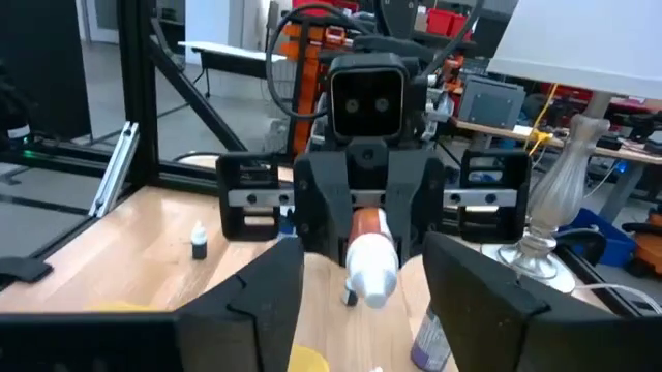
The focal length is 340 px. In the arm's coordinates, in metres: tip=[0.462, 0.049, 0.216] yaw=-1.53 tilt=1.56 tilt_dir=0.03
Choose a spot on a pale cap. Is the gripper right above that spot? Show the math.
Pale cap: pixel (370, 277)
Where the gripper would land: (364, 245)
Offset right in the image ≈ 0.000 m
Offset up in the image ≈ -0.013 m
Image right, in the arm's axes = (cos(yaw), sin(yaw)) = (cos(-1.53), sin(-1.53)) = (0.041, -0.999)
Image up, in the arm's axes = (-sin(yaw), cos(yaw)) = (0.999, 0.041)
Move = offset right · image right + offset up · image up = 0.000 · (0.041, -0.999) + (-0.013) · (0.999, 0.041) = (-0.013, -0.001) m
Goal = tip + move = (0.462, 0.049) + (-0.013, -0.001) = (0.449, 0.048) m
Distance to move = √((-0.013)² + (-0.001)²) = 0.013 m
Lined up (within 0.02 m)? 0.013 < 0.02, so yes
